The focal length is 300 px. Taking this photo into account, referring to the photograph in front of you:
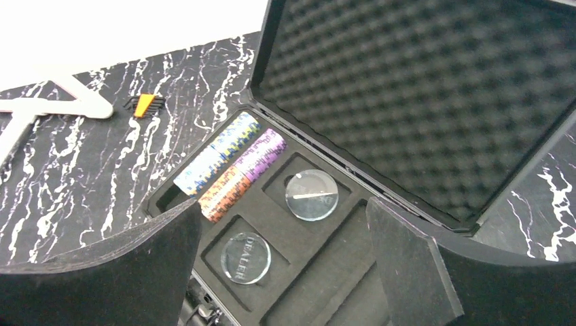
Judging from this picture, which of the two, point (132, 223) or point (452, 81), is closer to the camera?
point (452, 81)

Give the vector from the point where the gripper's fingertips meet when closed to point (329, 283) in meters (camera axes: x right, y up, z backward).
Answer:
(0.046, -0.109, -0.170)

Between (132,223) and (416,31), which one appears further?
(132,223)

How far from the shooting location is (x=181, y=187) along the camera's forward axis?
0.37 m

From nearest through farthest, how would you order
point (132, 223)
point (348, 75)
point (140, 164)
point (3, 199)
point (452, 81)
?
1. point (452, 81)
2. point (348, 75)
3. point (132, 223)
4. point (140, 164)
5. point (3, 199)

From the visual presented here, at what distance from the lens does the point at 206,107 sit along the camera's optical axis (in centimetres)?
51.8

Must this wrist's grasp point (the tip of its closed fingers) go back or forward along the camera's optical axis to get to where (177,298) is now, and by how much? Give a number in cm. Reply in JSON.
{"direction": "back", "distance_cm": 3.4}

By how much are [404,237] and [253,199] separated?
0.27 meters

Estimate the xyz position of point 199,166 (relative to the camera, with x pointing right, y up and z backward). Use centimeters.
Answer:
(-11.6, 0.0, -38.2)

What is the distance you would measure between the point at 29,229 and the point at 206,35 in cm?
46.7

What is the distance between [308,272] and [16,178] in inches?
22.92

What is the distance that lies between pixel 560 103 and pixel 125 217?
0.54m

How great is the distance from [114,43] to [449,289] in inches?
27.97

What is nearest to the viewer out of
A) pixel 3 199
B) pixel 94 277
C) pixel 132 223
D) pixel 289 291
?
pixel 94 277

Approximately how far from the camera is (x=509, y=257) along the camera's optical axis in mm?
70

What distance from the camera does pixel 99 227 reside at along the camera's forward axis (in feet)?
1.50

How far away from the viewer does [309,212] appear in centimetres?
34.4

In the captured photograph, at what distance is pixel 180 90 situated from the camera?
55.1cm

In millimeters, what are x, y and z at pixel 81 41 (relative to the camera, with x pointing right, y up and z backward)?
(-417, 251, -585)

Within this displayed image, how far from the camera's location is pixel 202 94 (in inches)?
21.06

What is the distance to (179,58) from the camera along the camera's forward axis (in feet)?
1.95

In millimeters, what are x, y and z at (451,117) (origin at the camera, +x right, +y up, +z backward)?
(160, 48, -288)

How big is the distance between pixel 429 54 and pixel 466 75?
0.04 meters

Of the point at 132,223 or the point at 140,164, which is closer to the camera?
the point at 132,223

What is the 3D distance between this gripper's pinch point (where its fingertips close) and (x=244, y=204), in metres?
0.22

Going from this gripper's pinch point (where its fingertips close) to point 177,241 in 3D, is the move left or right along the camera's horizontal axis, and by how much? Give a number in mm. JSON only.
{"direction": "left", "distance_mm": 42}

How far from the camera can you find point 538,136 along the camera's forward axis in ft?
0.80
